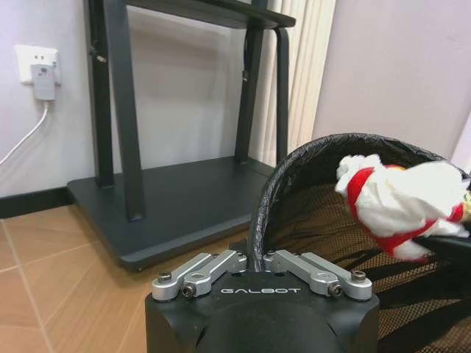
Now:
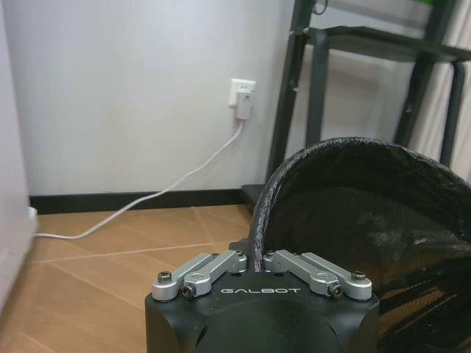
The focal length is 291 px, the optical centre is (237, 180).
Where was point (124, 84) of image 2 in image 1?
out of view
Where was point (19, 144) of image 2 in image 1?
out of view
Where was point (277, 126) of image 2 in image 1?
[93, 106]
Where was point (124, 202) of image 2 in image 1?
out of view
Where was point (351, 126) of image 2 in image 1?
[195, 99]
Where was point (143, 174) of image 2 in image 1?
out of view
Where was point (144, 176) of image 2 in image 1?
out of view
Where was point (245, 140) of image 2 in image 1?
[61, 125]
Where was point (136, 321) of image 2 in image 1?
out of view
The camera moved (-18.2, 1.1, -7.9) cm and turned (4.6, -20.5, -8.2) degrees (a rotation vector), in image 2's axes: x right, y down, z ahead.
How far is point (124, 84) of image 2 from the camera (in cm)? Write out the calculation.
Match in image 1: out of view, so can't triangulate
Estimated depth ≈ 79.9 cm
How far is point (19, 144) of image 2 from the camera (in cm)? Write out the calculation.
Match in image 1: out of view, so can't triangulate
Estimated depth ≈ 57.4 cm
